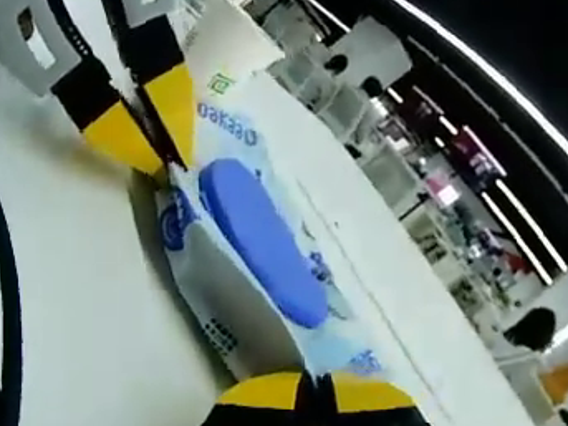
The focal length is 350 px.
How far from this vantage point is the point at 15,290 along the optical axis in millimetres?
74

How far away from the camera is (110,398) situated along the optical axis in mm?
85

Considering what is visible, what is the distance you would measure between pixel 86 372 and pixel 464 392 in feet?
1.49

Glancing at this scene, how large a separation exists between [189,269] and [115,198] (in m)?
0.05

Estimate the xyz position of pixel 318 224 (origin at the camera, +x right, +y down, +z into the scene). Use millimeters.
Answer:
(39, 13, 387)

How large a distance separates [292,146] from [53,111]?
1.425ft

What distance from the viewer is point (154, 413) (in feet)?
0.31

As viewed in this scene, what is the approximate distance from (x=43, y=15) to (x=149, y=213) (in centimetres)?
10.8

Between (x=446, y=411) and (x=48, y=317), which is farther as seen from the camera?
(x=446, y=411)

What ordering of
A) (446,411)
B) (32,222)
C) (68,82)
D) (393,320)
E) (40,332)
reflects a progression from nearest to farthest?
(40,332) → (32,222) → (68,82) → (446,411) → (393,320)

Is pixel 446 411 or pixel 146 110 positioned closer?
pixel 146 110

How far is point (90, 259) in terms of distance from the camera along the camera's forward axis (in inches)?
4.59

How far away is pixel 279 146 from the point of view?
1.611ft

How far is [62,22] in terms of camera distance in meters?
0.11

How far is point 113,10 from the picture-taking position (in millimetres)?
126

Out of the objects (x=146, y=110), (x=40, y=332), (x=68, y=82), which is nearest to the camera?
(x=40, y=332)

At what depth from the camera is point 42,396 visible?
0.223ft

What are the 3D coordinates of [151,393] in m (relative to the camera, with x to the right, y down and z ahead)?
(-0.044, 0.059, 0.098)

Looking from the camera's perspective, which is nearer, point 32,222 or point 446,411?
point 32,222

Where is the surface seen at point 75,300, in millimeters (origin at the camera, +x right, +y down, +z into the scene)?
(-70, 29, 100)

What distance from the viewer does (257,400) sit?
88 millimetres

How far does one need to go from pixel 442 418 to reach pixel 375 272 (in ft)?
0.68

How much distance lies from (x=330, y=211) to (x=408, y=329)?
183 millimetres
